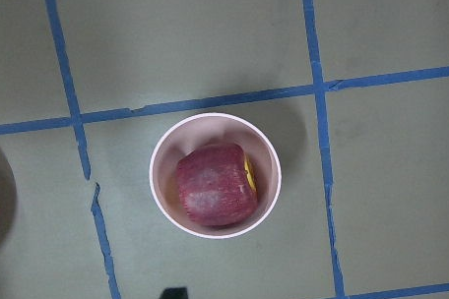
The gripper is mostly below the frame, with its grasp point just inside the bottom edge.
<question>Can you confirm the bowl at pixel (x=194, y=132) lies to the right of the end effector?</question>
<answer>No.</answer>
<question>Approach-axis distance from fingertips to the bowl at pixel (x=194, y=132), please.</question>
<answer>Around 301mm.</answer>
